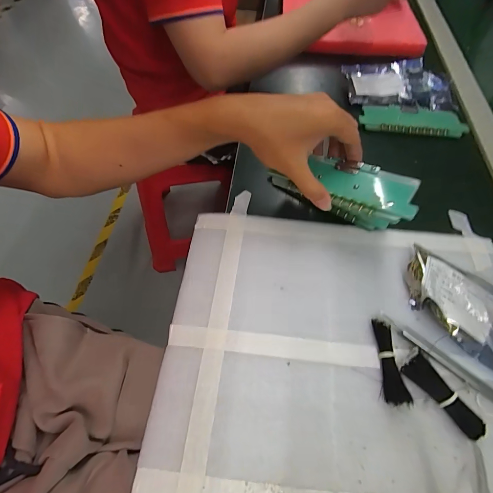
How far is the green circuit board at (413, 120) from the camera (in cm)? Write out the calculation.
Edges: (358, 118), (468, 128)
True size ≈ 16.9 cm
Size in the image = √((468 - 358)² + (128 - 118)²) = 110 px
Focal length ≈ 300 px
Depth = focal length · true size / size in the image = 300 · 16.9 / 110 = 46.1 cm
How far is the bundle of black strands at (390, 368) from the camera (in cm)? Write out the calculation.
Edges: (373, 318), (400, 405)
True size ≈ 8.0 cm
Size in the image = √((400 - 373)² + (405 - 318)²) = 91 px
Depth = focal length · true size / size in the image = 300 · 8.0 / 91 = 26.4 cm
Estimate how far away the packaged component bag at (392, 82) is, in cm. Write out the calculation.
Edges: (345, 78), (449, 85)
True size ≈ 16.9 cm
Size in the image = √((449 - 345)² + (85 - 78)²) = 104 px
Depth = focal length · true size / size in the image = 300 · 16.9 / 104 = 48.8 cm
